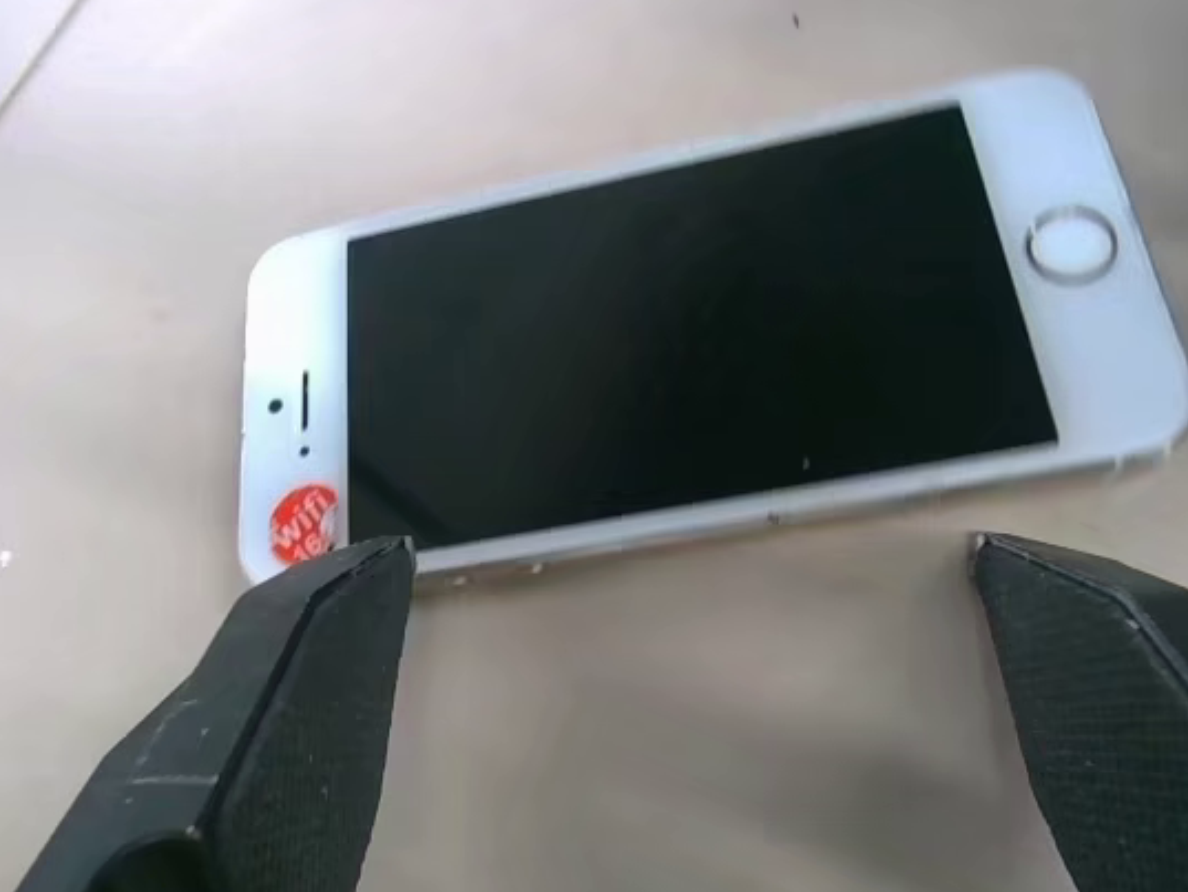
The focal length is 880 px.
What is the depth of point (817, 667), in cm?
10.0
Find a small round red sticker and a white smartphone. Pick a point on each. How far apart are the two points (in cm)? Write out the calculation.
Small round red sticker: pixel (304, 519), depth ≈ 11.6 cm
White smartphone: pixel (967, 341), depth ≈ 10.4 cm
Gap in the image plane ≈ 8.6 cm
Depth gap = 11.6 − 10.4 = 1.2 cm
Straight-line distance = √(gap in the image plane² + depth gap²) = √(8.6² + 1.2²) = 8.7 cm
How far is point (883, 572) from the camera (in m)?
0.10
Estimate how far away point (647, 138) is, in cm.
13.0
